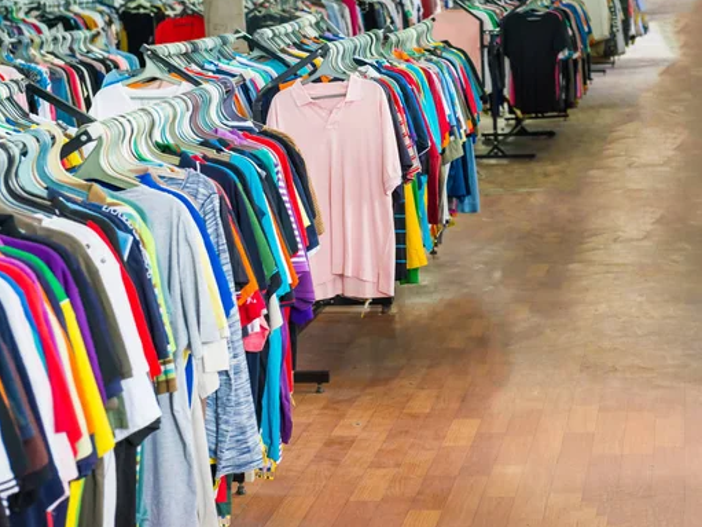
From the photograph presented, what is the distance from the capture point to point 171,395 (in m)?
3.34

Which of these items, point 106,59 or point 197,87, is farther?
point 106,59

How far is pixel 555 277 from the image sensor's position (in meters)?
7.78

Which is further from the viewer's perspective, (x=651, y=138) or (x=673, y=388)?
(x=651, y=138)

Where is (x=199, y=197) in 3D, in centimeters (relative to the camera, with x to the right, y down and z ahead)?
(-42, -18, 351)

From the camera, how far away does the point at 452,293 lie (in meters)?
7.54

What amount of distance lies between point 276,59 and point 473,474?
7.15ft

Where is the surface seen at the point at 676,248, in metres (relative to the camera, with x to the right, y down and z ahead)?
(2.12, -0.10, 8.30)

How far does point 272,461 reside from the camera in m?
4.18

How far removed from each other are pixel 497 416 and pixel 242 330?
2.06m

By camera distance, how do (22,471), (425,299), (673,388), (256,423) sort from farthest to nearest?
(425,299) > (673,388) > (256,423) > (22,471)

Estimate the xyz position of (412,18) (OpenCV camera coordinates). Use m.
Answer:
(0.52, -2.07, 10.77)

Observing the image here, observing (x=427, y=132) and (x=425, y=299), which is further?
(x=425, y=299)

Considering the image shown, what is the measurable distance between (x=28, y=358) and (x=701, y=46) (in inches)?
647

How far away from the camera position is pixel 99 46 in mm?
8221

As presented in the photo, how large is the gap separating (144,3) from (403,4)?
2164 mm

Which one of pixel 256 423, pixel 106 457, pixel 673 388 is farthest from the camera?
pixel 673 388

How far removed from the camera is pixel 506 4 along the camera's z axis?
11.6 metres

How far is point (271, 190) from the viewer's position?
4.05 metres

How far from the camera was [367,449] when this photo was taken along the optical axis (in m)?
5.24

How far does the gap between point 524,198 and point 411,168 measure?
4571 millimetres

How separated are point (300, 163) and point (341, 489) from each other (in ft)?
4.26

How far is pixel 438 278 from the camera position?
7.91 metres
